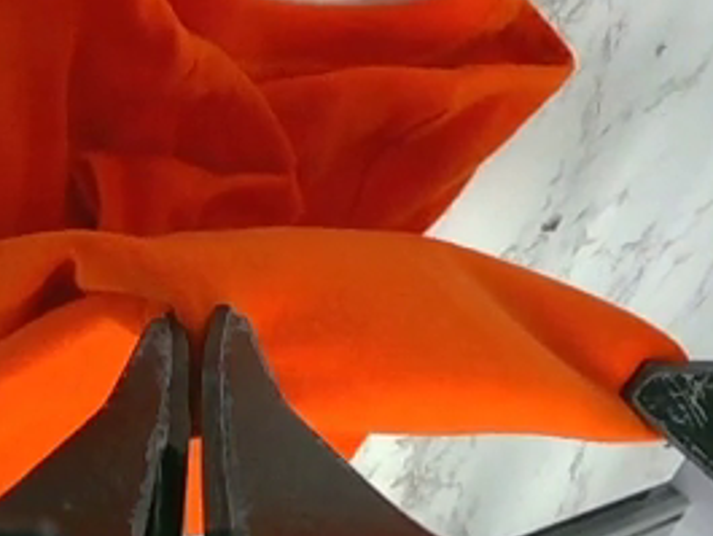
How much distance separates the camera from the surface at (82,472)? [cm] Digits only.
Answer: 8.7
Please compare the surface at (313,308) and the surface at (625,343) and say which is nearer to the camera.
Answer: surface at (313,308)
The surface at (493,162) vs the surface at (512,117), which is nearer the lens?
Answer: surface at (512,117)
Camera distance of the surface at (200,192)? [cm] Digits only.
Answer: 27.4
If you measured straight from the surface at (552,12) to the surface at (313,308) with a ruler, what would you get? [cm] Digits only.
Answer: 21.2
Using depth, how far is the surface at (625,343) from the surface at (200,192)? [cm] Digits only.
Answer: 12.8
depth of the surface at (552,12)
[cm] Digits only.
Answer: 37.9
